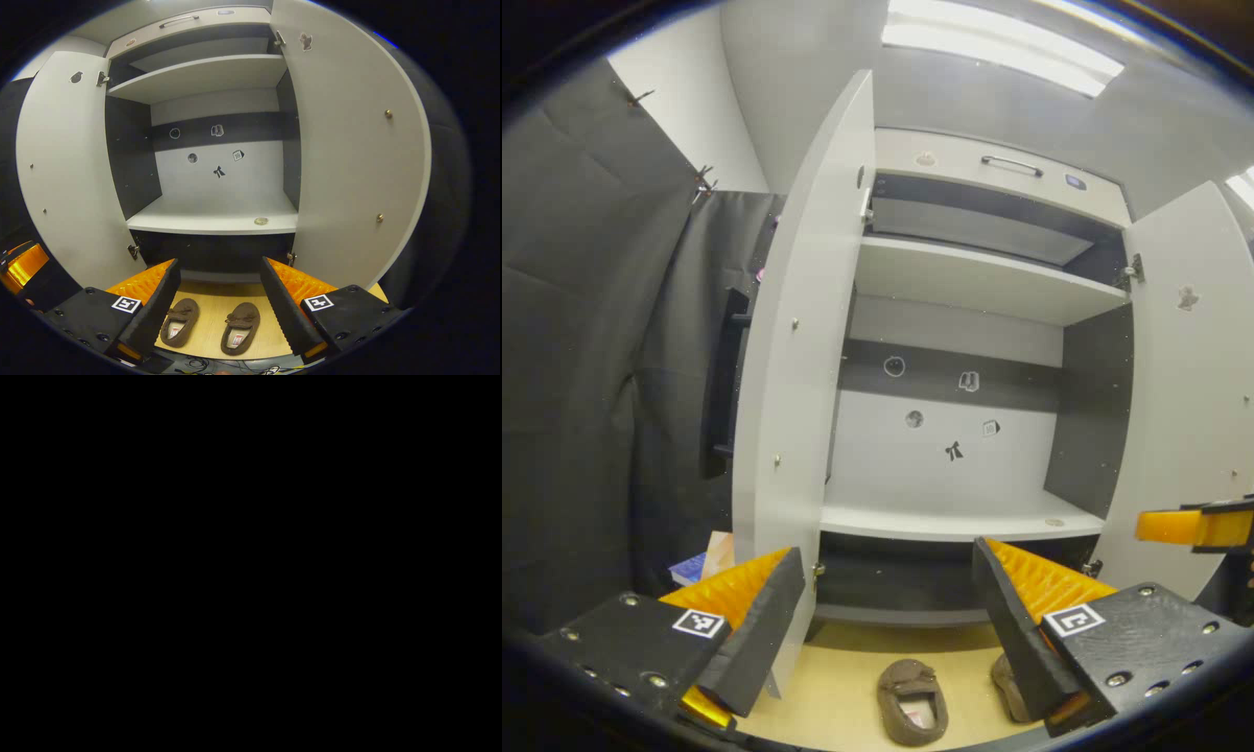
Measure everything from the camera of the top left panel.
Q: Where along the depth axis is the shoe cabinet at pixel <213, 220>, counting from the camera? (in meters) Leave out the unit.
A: 0.412
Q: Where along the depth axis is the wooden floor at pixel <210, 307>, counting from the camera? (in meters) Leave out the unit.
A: 0.385
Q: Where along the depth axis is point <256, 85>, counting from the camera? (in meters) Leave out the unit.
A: 0.452
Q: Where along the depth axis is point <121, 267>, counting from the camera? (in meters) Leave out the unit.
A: 0.305
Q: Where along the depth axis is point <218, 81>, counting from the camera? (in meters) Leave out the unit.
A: 0.390
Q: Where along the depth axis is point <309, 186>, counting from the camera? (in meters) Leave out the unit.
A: 0.321
